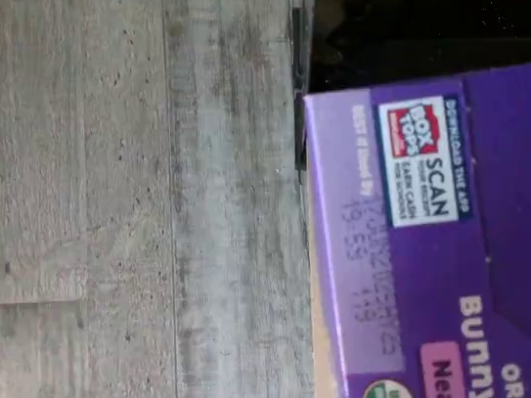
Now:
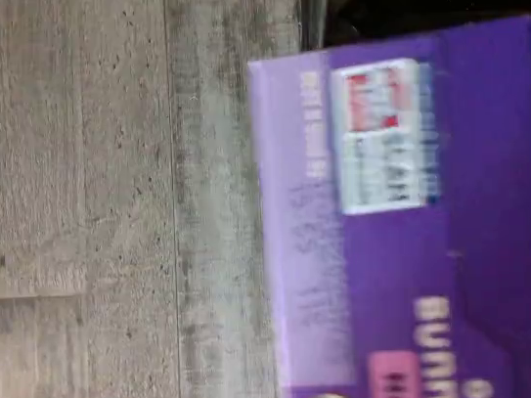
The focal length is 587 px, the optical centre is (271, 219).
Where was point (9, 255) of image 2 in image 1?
[13, 262]
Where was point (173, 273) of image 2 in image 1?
[170, 279]
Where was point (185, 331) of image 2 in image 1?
[182, 335]
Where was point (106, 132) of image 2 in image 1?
[107, 145]
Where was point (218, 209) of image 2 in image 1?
[214, 218]
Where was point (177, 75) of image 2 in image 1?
[175, 91]
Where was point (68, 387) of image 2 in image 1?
[70, 388]
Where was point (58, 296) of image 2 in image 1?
[60, 301]
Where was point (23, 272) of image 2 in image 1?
[27, 278]
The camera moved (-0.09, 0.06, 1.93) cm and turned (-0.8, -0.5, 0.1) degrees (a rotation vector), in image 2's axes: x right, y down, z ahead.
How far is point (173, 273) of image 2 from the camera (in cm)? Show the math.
In image 1: (170, 279)
Lens distortion: small
Without the rotation = (170, 279) rotated by (0.8, 0.5, -0.1) degrees = (175, 271)
Shift in x = 175 - 173 = 2 px, too small to triangulate
Depth: about 37.2 cm
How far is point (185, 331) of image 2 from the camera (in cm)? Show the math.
In image 1: (182, 335)
Lens distortion: small
Without the rotation = (182, 335) rotated by (0.8, 0.5, -0.1) degrees = (188, 327)
Shift in y = 327 - 331 = -4 px, too small to triangulate
Depth: about 37.0 cm
